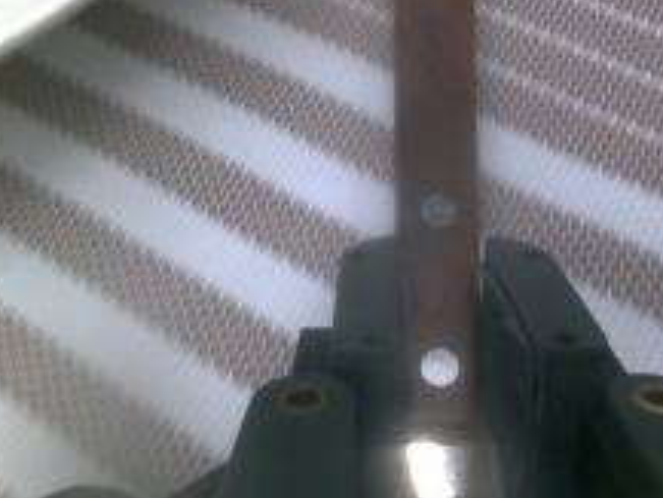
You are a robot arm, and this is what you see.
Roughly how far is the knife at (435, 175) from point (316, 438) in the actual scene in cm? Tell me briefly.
The 3D distance between the knife at (435, 175) and point (316, 438) comes to 4.5 centimetres.
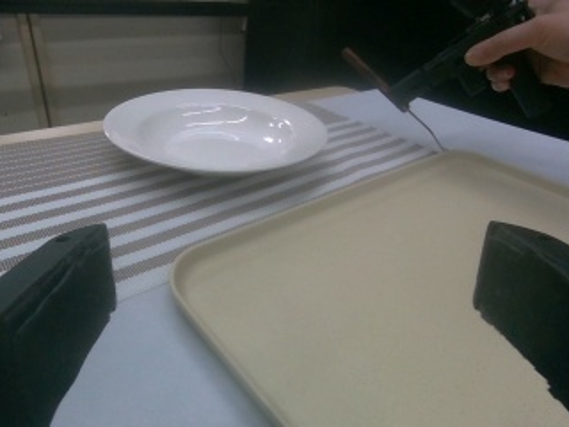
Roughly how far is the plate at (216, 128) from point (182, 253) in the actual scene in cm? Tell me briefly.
The 3D distance between the plate at (216, 128) and point (182, 253) comes to 22.9 centimetres.
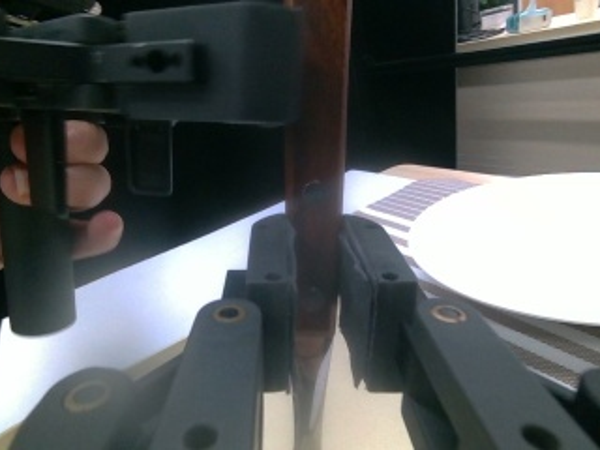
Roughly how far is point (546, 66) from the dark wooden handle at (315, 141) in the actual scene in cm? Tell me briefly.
The 3D distance between point (546, 66) and the dark wooden handle at (315, 141) comes to 156.5 centimetres.
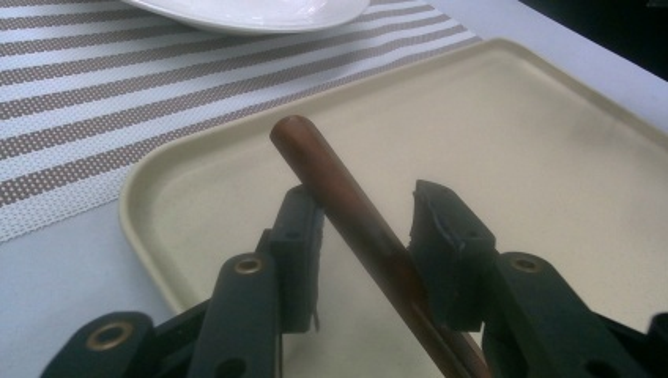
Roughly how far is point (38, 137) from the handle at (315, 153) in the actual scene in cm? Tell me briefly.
The 3D distance between point (38, 137) and the handle at (315, 153) comes to 13.4 centimetres.
